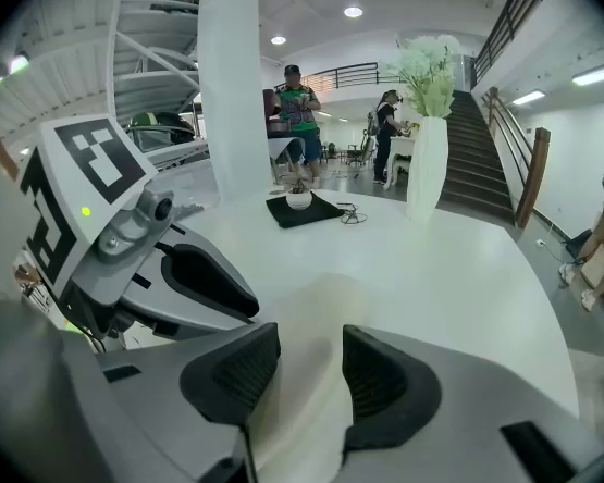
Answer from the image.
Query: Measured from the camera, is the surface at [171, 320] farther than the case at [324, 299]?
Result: No.
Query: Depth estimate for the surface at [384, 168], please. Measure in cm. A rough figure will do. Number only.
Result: 257
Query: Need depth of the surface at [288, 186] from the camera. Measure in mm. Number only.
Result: 371
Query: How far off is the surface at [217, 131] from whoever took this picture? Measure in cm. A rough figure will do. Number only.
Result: 67
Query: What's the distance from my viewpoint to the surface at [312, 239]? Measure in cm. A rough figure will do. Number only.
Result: 28
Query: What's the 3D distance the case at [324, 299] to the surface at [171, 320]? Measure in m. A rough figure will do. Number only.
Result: 0.14
